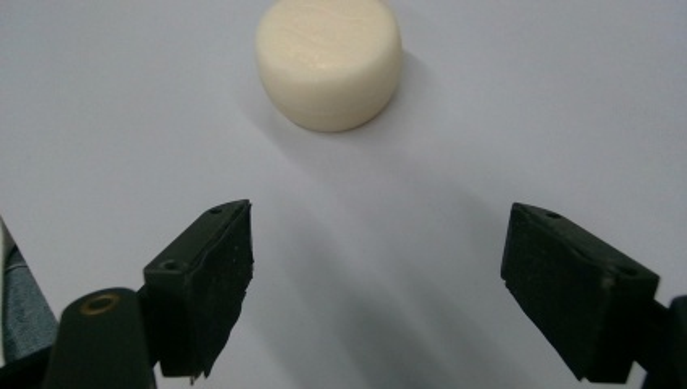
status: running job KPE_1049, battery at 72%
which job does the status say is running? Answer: job KPE_1049
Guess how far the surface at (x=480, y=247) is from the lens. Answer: approximately 13.4 centimetres
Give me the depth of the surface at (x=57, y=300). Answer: approximately 14.1 centimetres
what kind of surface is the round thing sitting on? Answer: it's sitting on a flat white surface.
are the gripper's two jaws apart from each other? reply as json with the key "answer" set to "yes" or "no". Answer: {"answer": "yes"}
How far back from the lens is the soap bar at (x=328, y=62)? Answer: approximately 13.9 centimetres
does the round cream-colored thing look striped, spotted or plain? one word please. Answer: plain
